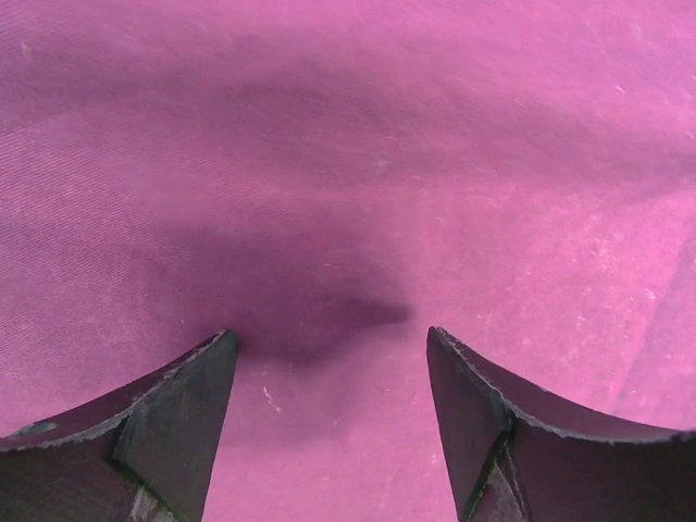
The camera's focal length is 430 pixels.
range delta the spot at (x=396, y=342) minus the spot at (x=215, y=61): 55 mm.
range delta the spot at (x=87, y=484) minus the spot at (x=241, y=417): -101 mm.
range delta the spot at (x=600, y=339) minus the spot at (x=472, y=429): 100 mm.
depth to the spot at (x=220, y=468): 173 mm.
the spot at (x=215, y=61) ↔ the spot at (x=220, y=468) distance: 152 mm.
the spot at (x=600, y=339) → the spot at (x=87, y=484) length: 205 mm.
